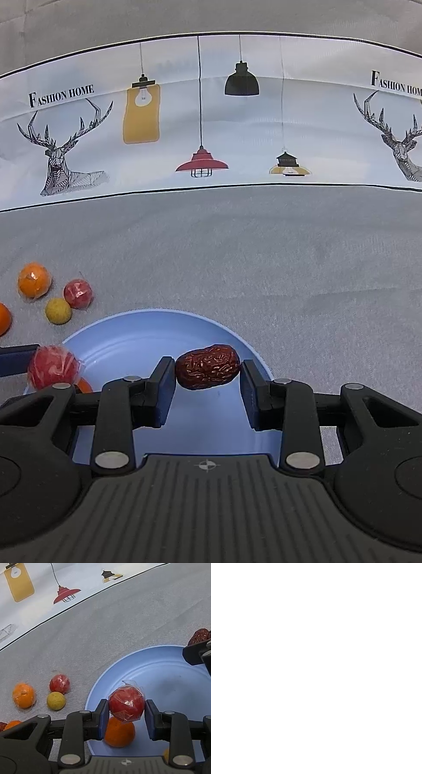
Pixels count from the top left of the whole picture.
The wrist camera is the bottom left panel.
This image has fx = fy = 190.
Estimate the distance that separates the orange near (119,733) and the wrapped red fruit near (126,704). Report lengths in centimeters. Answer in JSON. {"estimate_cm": 7}
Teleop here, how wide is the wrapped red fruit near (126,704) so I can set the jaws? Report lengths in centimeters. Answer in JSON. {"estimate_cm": 3}
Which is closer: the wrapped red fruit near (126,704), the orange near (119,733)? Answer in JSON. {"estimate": "wrapped red fruit"}
